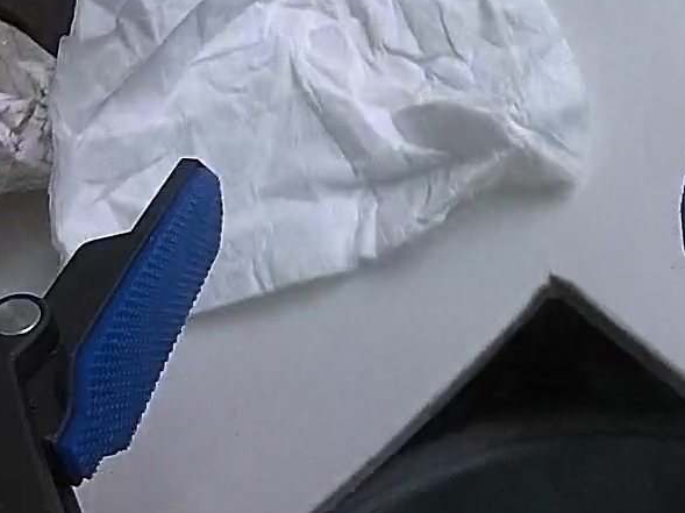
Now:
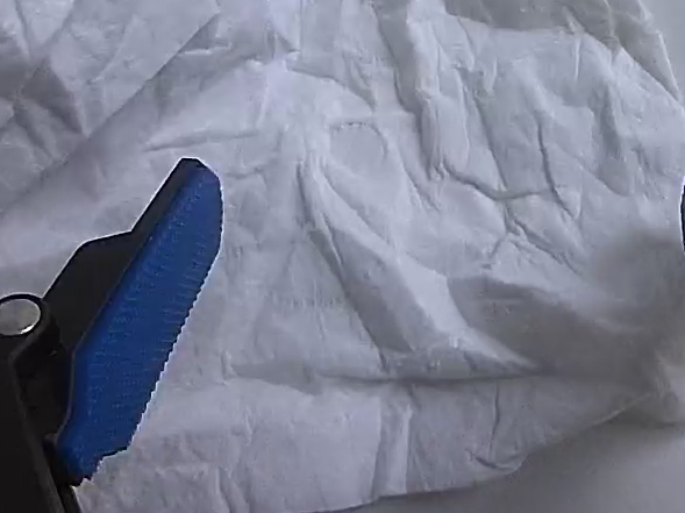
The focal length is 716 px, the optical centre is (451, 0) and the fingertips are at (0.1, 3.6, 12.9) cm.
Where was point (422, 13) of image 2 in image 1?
out of view
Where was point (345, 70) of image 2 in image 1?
[317, 0]
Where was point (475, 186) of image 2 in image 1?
[404, 55]
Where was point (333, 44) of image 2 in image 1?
out of view
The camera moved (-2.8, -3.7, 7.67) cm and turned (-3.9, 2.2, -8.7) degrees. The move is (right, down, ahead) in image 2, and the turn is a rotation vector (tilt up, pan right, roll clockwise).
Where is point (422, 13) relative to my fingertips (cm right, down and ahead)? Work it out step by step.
In image 1: out of view, so can't triangulate
Depth by eye ~ 15.1 cm
Right of the camera = (x - centre x) * depth / focal length = (422 - 451) * 15.1 / 716 = -0.6 cm
Down from the camera = (y - centre y) * depth / focal length = (13 - 0) * 15.1 / 716 = 0.3 cm
Offset = (right, down, depth) - fingertips = (-0.6, 0.3, 15.1) - (0.1, 3.6, 12.9) = (-0.7, -3.3, 2.2) cm
Between the fingers? no
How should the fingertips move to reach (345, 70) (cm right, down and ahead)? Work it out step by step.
In image 1: (317, 0)
Lens distortion: small
With the camera's turn undone = (317, 0) rotated by (3.9, -2.2, 8.7) degrees = (293, -71)
Disparity in y = -71 - 70 = -141 px
Pixels from centre = -71 - 0 = -71 px
Depth = (focal length * move down - pixels from centre * move ahead) / disparity = (716 * (-3.7) - (-71) * 7.67) / (-141) = (-2649.2 - (-544.57)) / (-141) = -2104.63 / (-141) = 14.9 cm
Right of the camera = (x - centre x) * depth / focal length = (345 - 451) * 14.9 / 716 = -2.2 cm
Down from the camera = (y - centre y) * depth / focal length = (70 - 0) * 14.9 / 716 = 1.5 cm
Offset = (right, down, depth) - fingertips = (-2.2, 1.5, 14.9) - (0.1, 3.6, 12.9) = (-2.3, -2.1, 2.0) cm
Between the fingers? no
